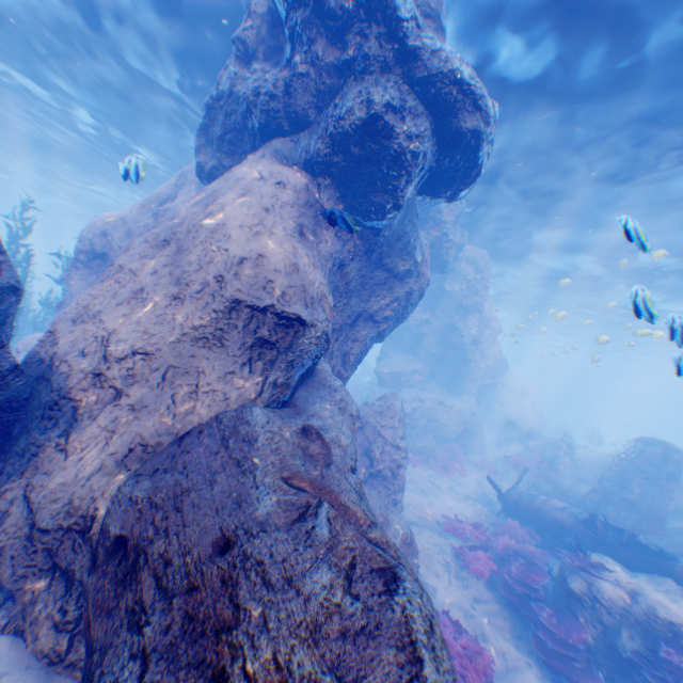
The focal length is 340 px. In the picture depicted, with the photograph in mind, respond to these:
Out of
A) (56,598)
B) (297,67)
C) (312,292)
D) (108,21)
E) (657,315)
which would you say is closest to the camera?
(56,598)

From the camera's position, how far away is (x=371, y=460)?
1111cm

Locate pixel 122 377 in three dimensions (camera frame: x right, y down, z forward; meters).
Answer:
(-2.95, 0.48, 4.59)

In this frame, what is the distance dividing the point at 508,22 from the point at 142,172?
871cm

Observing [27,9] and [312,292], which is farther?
[27,9]

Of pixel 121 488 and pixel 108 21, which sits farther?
pixel 108 21

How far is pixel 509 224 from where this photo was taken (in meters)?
17.2

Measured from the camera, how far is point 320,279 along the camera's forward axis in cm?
641

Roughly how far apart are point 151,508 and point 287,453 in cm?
155

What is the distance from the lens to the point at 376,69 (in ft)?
20.4

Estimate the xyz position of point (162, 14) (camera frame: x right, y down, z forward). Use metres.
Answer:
(-5.03, -9.20, 9.61)

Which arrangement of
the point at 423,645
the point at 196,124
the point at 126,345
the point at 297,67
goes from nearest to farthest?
the point at 423,645 < the point at 126,345 < the point at 297,67 < the point at 196,124

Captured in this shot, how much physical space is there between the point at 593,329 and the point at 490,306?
65.7ft

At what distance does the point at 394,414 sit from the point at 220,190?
8.62 m

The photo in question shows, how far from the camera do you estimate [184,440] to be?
4281 mm

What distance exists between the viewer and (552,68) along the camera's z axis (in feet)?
28.3

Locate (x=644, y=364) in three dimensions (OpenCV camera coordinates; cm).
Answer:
(4385, 333, 4950)

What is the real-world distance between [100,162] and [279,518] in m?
26.0

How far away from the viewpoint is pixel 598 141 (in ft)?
34.9

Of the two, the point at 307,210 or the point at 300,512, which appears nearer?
the point at 300,512

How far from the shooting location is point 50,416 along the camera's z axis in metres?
4.42

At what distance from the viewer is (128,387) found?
4.56 meters

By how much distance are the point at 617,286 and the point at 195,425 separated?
26913mm
